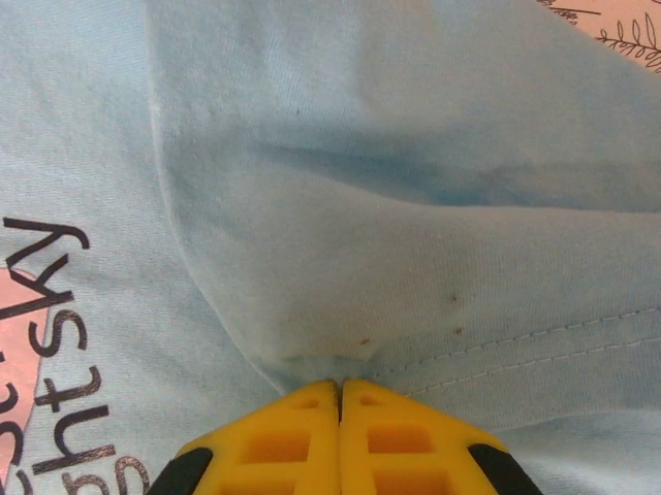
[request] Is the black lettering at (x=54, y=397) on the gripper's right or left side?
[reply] left
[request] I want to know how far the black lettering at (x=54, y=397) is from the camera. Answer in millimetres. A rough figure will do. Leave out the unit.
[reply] 92
